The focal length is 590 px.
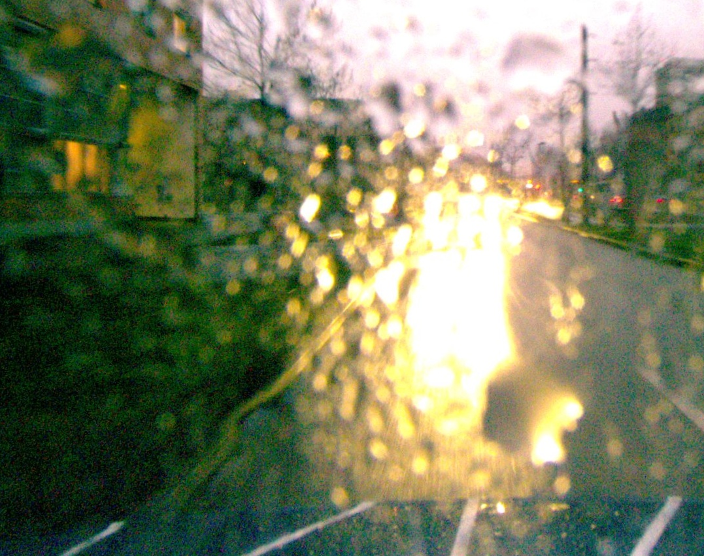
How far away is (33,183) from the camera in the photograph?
67.0 ft

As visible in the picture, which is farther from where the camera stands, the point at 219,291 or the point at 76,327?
the point at 219,291

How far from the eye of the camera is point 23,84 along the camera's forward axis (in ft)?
63.2

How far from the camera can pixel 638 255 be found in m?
13.4

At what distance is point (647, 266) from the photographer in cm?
1195

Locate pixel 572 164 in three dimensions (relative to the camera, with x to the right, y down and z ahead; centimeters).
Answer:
(1066, -535, 2665)

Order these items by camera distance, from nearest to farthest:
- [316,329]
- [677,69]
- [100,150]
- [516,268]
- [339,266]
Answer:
[316,329], [516,268], [339,266], [677,69], [100,150]

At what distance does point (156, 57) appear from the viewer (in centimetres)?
2633

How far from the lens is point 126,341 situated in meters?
7.36

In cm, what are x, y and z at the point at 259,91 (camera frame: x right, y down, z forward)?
(-271, -592, 1920)

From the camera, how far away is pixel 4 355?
6.81 m

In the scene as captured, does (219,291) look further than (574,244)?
No

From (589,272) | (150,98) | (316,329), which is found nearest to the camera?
(316,329)

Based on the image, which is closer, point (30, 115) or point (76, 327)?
point (76, 327)

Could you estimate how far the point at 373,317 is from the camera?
341 inches

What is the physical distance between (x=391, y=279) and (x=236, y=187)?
4645 cm

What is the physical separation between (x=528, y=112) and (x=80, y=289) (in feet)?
77.1

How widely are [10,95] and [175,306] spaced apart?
515 inches

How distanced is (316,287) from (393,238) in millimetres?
11819

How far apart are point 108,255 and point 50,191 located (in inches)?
221

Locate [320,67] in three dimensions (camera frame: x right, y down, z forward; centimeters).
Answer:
(-82, -645, 1818)

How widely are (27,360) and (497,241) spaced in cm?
1574

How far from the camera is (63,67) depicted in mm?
24548
